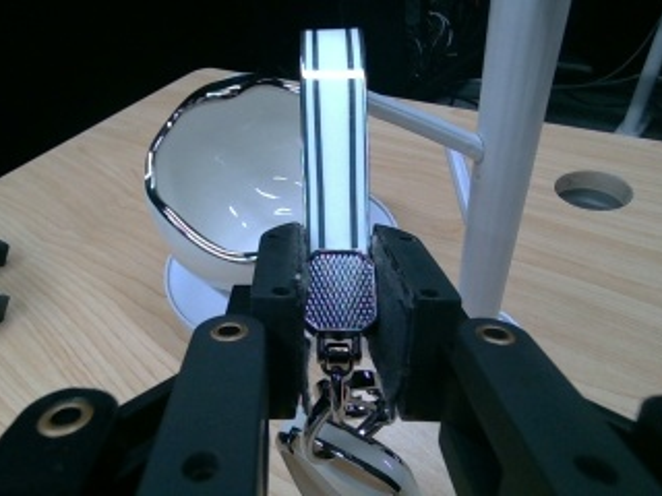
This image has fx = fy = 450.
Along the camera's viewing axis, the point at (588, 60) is 1.697 meters out.
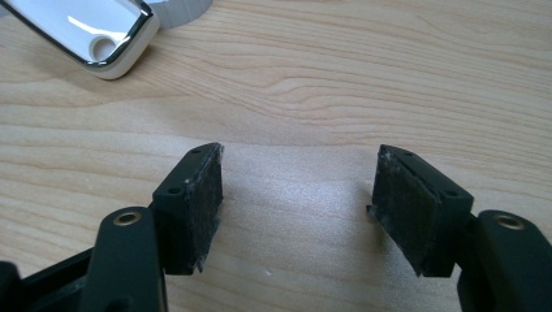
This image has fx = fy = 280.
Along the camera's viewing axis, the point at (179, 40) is 0.151 meters out.
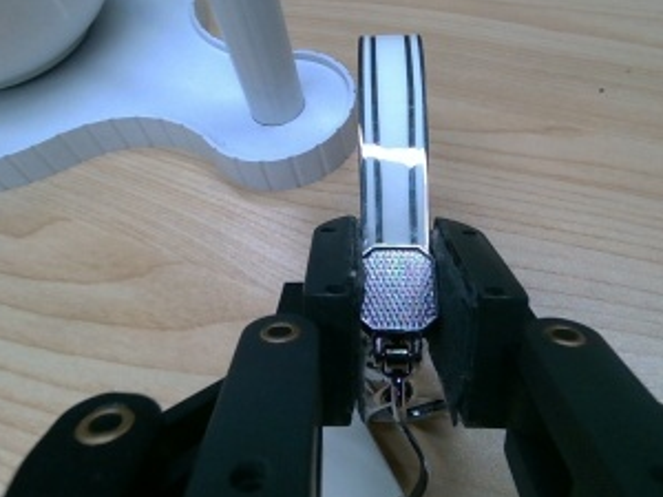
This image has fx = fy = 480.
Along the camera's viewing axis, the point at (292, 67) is 0.162 meters out.
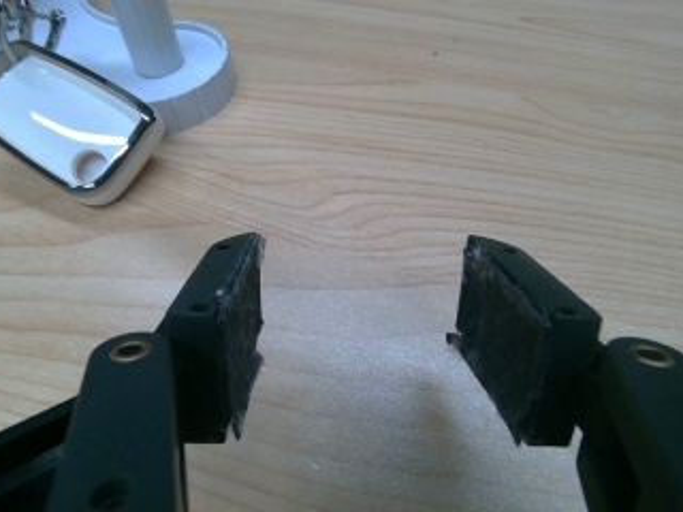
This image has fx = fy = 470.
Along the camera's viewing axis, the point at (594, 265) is 0.147 meters out.
